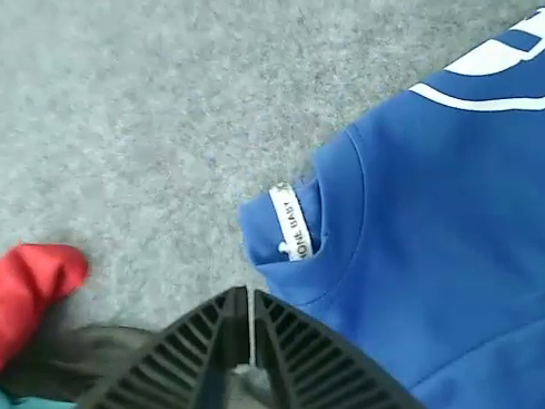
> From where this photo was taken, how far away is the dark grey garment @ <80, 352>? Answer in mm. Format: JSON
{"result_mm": 266}
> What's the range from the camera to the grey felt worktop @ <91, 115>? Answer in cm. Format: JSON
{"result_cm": 31.0}
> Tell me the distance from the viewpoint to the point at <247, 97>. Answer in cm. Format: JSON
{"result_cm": 27.3}
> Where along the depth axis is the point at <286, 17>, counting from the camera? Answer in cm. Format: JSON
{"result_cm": 27.5}
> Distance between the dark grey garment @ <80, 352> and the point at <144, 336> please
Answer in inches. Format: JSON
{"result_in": 1.6}
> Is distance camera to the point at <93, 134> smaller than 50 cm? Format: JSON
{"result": true}
